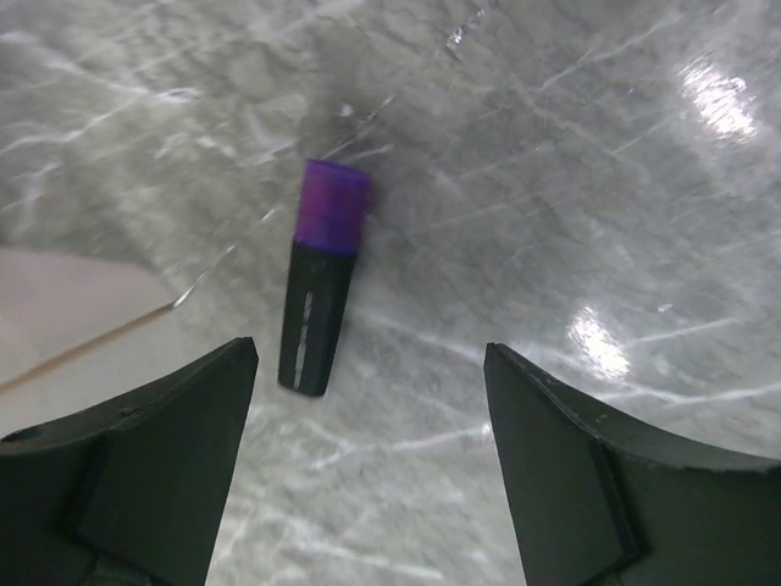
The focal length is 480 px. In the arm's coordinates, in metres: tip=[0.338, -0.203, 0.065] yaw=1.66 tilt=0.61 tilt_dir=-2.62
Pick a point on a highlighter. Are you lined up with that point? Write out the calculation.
Highlighter: pixel (334, 189)
Spot straight below the gripper: (415, 294)
Gap right in the image ≈ -0.029 m
Gap up in the image ≈ 0.045 m
Image right, in the arm's axes = (cos(yaw), sin(yaw)) = (cos(1.66), sin(1.66)) = (-0.089, 0.996)
Image up, in the arm's axes = (-sin(yaw), cos(yaw)) = (-0.996, -0.089)
Move = gap right · image right + gap up · image up = -0.029 · (-0.089, 0.996) + 0.045 · (-0.996, -0.089) = (-0.042, -0.033) m
New position = tip + move = (0.338, -0.203) + (-0.042, -0.033) = (0.296, -0.236) m
Length of the move = √((-0.042)² + (-0.033)²) = 0.053 m
Lined up (within 0.02 m)? 0.053 ≥ 0.02, so no
